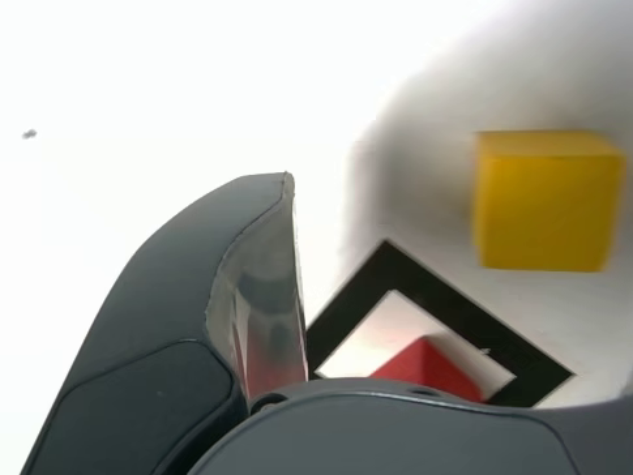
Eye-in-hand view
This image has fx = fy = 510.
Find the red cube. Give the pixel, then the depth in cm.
<430, 367>, 22.8 centimeters
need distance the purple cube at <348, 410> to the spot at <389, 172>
can't see any purple cube
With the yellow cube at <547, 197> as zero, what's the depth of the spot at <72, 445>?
-10.3 centimeters
